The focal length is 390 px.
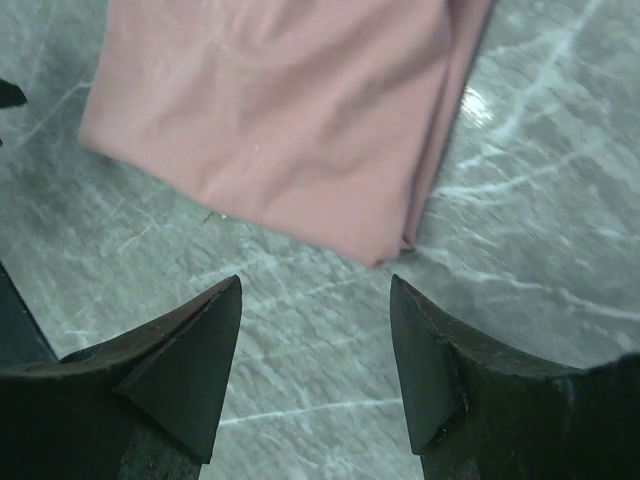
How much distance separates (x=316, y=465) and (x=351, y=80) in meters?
0.238

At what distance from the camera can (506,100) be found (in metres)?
0.185

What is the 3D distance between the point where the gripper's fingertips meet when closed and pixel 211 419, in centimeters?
5.7

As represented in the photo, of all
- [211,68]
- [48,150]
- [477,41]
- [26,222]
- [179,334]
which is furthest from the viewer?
[26,222]

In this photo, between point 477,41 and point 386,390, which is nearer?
point 477,41

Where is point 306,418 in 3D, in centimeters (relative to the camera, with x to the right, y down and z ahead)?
(-1.4, 11.9, 25.8)

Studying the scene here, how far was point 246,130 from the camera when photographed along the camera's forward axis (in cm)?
22.7

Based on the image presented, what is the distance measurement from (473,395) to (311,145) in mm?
163

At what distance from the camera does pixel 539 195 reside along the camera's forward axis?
184 mm

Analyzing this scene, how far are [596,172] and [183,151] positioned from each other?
0.221 m

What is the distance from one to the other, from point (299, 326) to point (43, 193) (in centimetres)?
27.8

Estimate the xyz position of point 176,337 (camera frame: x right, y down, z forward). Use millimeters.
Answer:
(-34, 22, 88)

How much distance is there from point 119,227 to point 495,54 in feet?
0.946

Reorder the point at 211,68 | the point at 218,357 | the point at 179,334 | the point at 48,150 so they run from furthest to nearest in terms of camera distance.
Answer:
the point at 48,150 → the point at 211,68 → the point at 218,357 → the point at 179,334

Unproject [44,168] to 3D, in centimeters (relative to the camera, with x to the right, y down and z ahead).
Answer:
(-25.2, -6.2, 34.7)

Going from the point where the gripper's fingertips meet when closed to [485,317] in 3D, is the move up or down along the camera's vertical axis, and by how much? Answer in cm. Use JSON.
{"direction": "down", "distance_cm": 2.2}

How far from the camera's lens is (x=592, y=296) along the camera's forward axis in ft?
0.589

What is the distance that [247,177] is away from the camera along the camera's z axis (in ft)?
0.731

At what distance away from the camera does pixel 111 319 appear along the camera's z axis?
1.090 feet

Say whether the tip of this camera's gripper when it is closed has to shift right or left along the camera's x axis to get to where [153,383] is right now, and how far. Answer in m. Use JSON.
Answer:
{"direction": "left", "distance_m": 0.028}

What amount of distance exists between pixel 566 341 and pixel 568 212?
0.062 m

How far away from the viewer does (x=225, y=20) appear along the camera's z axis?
0.723 ft

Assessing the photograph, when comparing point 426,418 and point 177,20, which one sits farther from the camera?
point 177,20

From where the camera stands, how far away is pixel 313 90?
0.664ft

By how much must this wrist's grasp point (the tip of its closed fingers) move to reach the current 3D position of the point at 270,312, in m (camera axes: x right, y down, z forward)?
(-0.032, 0.031, 0.110)

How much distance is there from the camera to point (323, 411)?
25.1cm

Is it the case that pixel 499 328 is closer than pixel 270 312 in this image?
Yes
